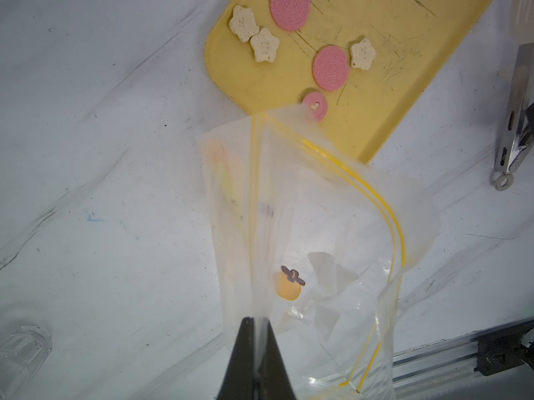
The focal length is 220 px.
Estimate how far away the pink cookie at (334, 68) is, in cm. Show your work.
Physical size ≈ 4.1 cm
Edge pixels: (312, 68), (348, 68)
Apparent size = 348 - 312 = 36 px
Depth = focal length * physical size / apparent size = 220 * 4.1 / 36 = 25.1 cm
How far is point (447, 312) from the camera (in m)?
0.350
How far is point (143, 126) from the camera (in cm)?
23.6
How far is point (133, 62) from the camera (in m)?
0.223
